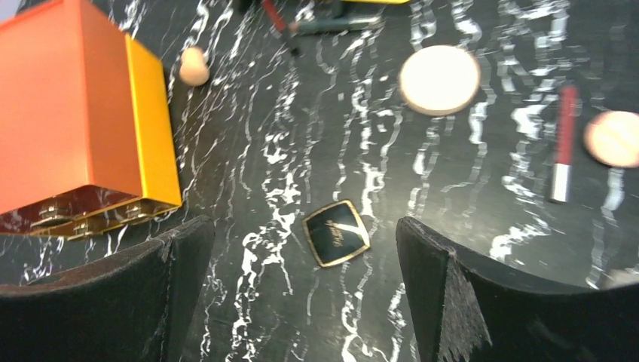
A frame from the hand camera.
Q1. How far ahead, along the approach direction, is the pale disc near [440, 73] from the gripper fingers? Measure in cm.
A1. 26.8

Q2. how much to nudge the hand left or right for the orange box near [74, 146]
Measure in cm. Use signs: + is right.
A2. -22.8

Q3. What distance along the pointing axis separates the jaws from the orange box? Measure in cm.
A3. 15.0

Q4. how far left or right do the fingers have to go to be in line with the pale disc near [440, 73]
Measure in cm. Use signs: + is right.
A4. +15.6

